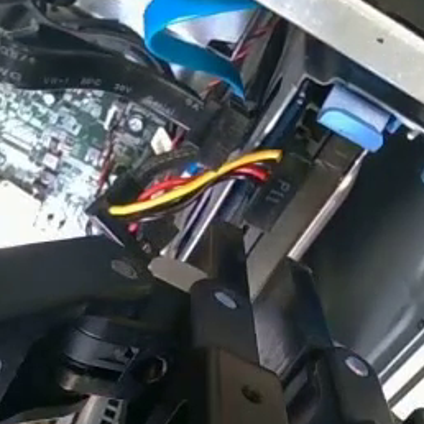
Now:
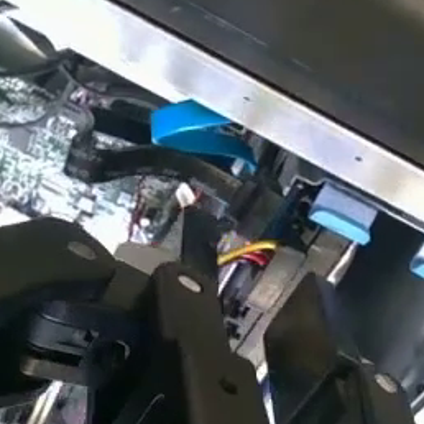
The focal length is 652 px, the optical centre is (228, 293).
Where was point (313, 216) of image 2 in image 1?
[322, 118]
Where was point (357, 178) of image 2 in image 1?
[377, 64]
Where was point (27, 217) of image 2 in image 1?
out of view
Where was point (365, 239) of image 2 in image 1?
[377, 144]
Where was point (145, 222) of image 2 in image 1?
[113, 178]
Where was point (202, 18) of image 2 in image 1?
out of view
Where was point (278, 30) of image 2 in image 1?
out of view
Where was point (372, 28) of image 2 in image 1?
out of view
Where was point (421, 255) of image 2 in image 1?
out of view
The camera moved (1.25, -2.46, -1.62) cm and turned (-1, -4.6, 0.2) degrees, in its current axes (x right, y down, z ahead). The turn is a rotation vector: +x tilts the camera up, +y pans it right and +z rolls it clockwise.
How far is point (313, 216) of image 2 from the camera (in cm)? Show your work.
Match in image 1: (322, 118)
Lens distortion: small
With the camera's turn undone = (322, 118) rotated by (1, 4.6, -0.2) degrees = (376, 103)
Parallax in y = 103 - 216 = -113 px
Pixels from centre = 103 - 293 = -190 px
Depth = (focal length * move down - pixels from centre * move ahead) / parallax = (652 * (-2.46) - (-190) * (-1.62)) / (-113) = (-1603.92 - 307.8) / (-113) = -1911.72 / (-113) = 16.9 cm
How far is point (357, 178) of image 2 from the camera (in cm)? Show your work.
Match in image 1: (377, 64)
Lens distortion: small
With the camera's turn undone = (377, 64) rotated by (1, 4.6, -0.2) degrees = (434, 45)
Parallax in y = 45 - 178 = -133 px
Pixels from centre = 45 - 293 = -248 px
Depth = (focal length * move down - pixels from centre * move ahead) / parallax = (652 * (-2.46) - (-248) * (-1.62)) / (-133) = (-1603.92 - 401.76) / (-133) = -2005.68 / (-133) = 15.1 cm
